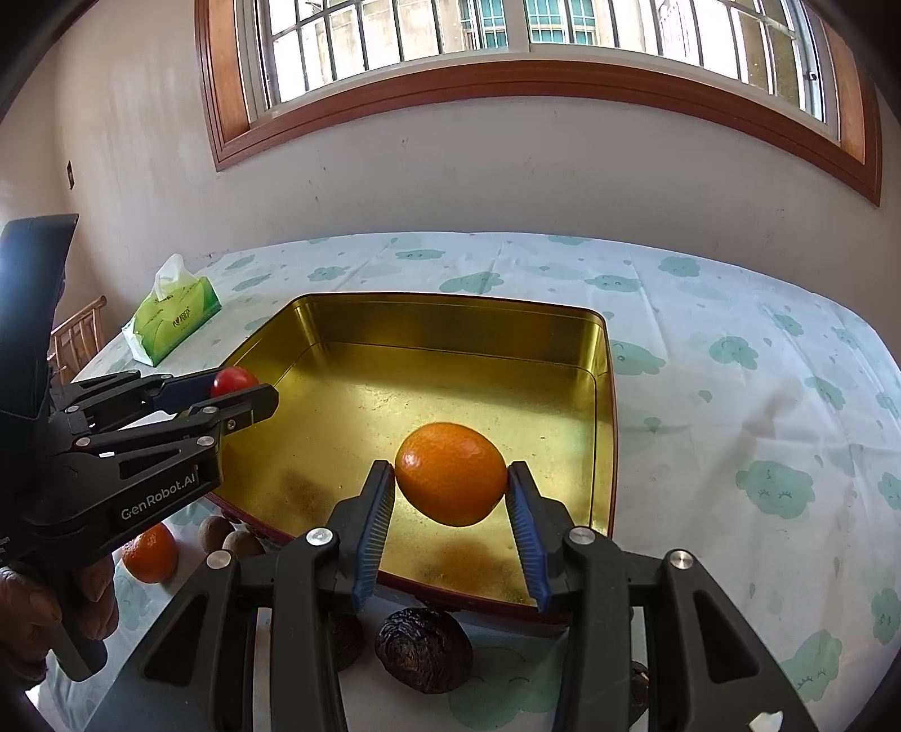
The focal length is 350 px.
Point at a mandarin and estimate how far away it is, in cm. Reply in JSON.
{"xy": [449, 468], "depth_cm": 10.3}
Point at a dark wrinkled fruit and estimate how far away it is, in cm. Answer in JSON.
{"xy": [423, 646], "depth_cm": 9.2}
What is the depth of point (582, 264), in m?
0.37
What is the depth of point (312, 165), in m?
0.59
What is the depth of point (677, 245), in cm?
47.1
